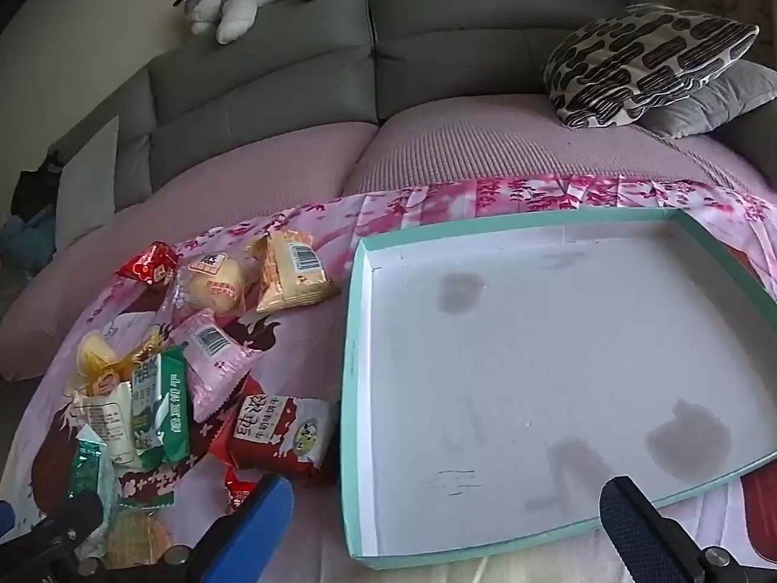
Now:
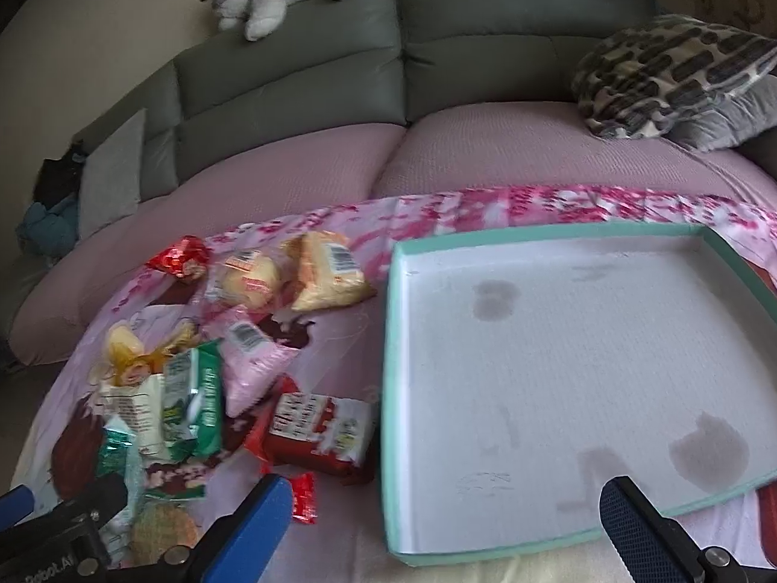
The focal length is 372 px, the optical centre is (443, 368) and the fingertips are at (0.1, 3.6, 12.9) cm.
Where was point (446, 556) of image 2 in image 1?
[412, 558]
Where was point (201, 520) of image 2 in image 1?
[172, 528]
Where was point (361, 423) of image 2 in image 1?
[321, 423]
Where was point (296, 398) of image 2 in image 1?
[258, 400]
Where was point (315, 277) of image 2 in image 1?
[278, 277]
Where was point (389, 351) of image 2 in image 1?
[349, 349]
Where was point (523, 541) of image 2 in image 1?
[492, 540]
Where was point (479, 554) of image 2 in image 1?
[446, 555]
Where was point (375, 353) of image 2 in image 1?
[337, 352]
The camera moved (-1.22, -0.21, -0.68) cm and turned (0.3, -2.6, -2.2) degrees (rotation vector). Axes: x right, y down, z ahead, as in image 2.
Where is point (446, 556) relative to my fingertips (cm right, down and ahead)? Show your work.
Match in image 1: (412, 558)
Lens distortion: too large to triangulate
Depth ≈ 14.1 cm
Right of the camera ≈ 0.1 cm
Down from the camera ≈ 7.8 cm
From the fingertips = (right, down, depth) − fingertips = (0.1, 7.8, 14.1) − (0.1, 3.6, 12.9) = (0.0, 4.2, 1.2) cm
Would the fingertips close on that exact spot? no
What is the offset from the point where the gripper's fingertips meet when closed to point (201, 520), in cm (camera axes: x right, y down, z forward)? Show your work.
Match in image 1: (172, 528)
Lens distortion: too large to triangulate
Depth ≈ 18.3 cm
Right of the camera ≈ -15.2 cm
Down from the camera ≈ 9.6 cm
From the fingertips = (right, down, depth) − fingertips = (-15.2, 9.6, 18.3) − (0.1, 3.6, 12.9) = (-15.3, 6.0, 5.4) cm
Would the fingertips close on that exact spot? no
